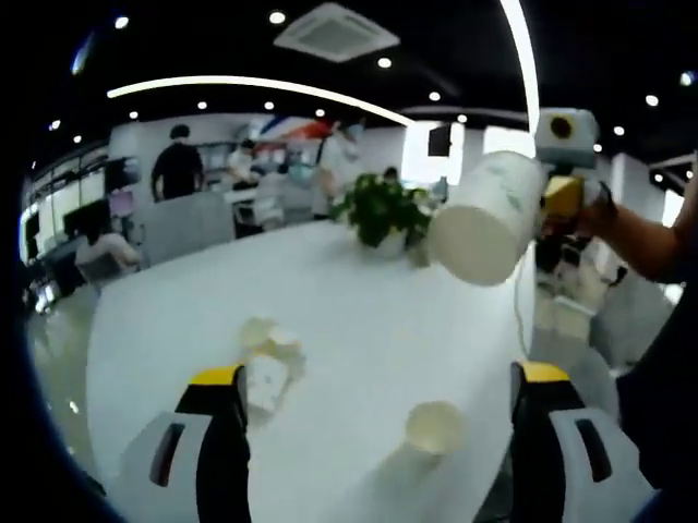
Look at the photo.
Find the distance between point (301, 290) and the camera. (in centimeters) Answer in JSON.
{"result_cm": 62.4}
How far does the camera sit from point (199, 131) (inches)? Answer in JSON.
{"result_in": 116.7}
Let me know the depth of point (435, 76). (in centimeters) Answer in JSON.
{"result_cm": 275.2}
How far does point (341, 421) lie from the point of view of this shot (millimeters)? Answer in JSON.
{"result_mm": 288}
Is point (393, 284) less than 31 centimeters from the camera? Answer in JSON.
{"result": false}
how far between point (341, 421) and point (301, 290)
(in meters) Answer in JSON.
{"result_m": 0.404}
